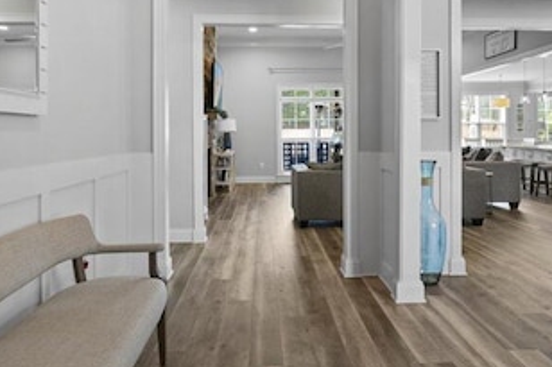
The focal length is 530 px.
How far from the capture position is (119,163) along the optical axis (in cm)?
360

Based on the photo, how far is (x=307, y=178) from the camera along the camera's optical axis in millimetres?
6261

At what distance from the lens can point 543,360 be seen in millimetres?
2696

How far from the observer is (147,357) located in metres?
2.78

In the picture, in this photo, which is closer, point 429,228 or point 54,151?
point 54,151

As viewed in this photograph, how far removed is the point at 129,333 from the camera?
1.89 metres

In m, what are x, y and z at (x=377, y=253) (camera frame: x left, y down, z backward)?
(-0.78, 0.52, -4.16)

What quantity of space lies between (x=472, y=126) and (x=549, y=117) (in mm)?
2583

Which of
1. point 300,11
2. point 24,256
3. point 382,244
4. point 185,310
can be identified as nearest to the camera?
point 24,256

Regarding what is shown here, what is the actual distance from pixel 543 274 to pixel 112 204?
10.8 ft

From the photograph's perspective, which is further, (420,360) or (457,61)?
(457,61)

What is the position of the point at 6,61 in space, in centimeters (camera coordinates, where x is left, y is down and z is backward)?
(103, -47, -201)

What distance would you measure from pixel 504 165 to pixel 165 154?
529 centimetres

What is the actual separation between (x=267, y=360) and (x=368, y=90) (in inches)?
85.9

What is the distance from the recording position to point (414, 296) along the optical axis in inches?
139

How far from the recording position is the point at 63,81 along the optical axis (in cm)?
263

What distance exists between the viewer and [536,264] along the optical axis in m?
4.57

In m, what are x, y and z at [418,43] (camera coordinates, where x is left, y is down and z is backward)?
(-0.94, -0.93, -3.45)

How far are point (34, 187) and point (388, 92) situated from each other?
247 cm

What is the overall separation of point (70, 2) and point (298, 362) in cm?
214

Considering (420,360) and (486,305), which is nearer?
(420,360)

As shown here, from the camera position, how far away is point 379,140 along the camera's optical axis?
4.00 m

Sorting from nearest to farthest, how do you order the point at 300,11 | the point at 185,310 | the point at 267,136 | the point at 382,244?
the point at 185,310 < the point at 382,244 < the point at 300,11 < the point at 267,136
